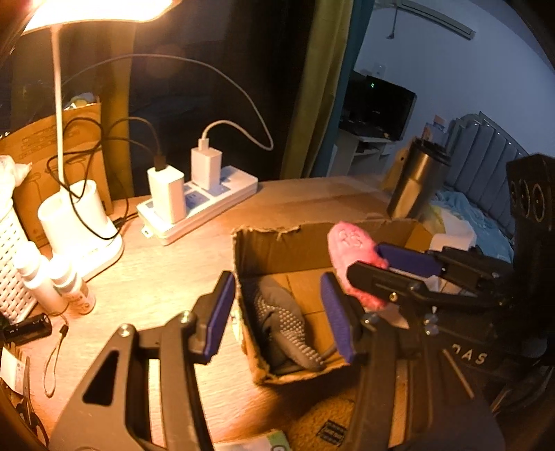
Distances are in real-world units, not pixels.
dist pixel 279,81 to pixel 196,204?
74.0 cm

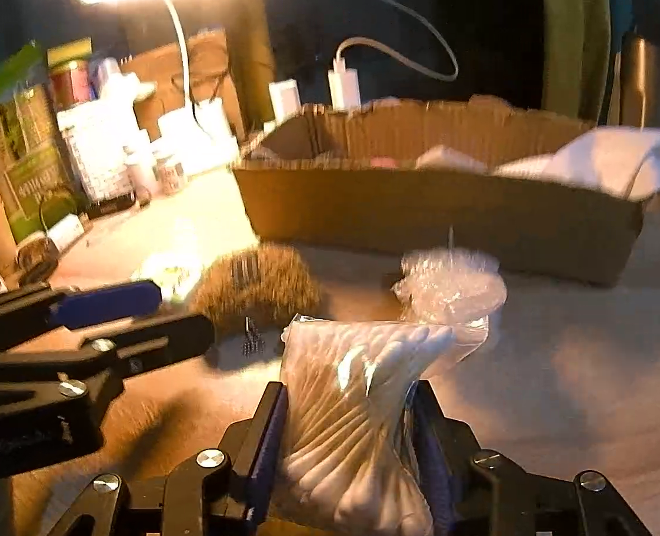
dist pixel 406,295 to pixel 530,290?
8.2 cm

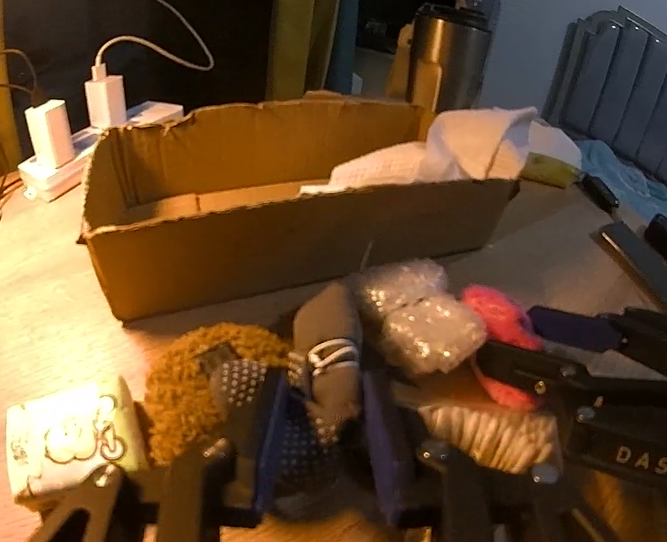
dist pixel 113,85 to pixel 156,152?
15.1 cm

